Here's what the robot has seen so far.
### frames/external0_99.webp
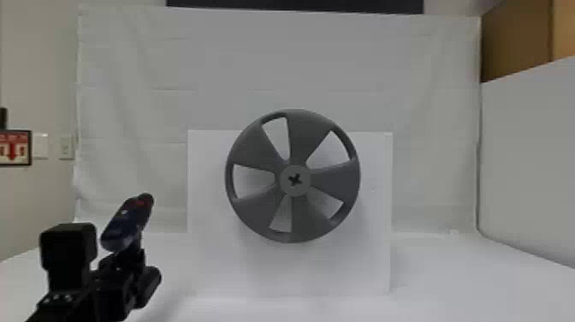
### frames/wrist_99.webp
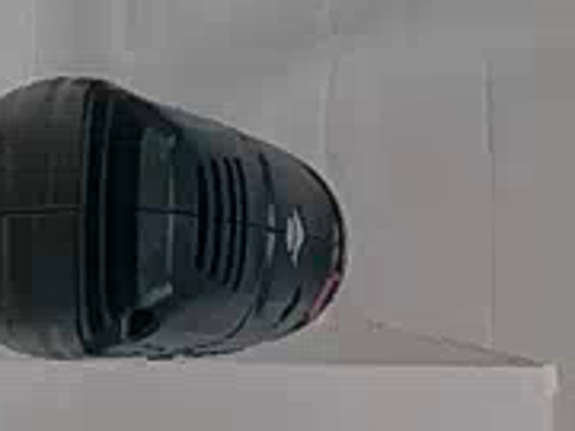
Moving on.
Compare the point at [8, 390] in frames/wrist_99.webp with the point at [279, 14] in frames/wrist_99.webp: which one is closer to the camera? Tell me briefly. Should be the point at [8, 390] in frames/wrist_99.webp.
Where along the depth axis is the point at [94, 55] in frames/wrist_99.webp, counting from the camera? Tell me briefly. 915mm from the camera.
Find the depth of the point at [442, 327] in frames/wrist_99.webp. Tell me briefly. That's 951mm.
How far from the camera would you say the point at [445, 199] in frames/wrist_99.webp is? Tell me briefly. Close to 971mm.
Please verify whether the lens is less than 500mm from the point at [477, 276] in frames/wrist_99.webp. No.
